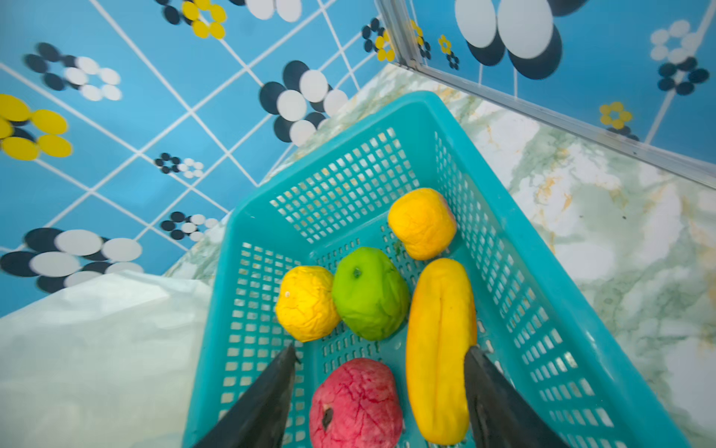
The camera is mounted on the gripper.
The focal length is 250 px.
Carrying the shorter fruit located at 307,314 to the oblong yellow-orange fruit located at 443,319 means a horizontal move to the right in the frame.
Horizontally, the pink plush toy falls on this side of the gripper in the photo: left
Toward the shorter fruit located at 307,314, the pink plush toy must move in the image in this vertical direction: up.
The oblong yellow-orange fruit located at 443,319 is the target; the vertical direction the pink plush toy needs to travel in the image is up.
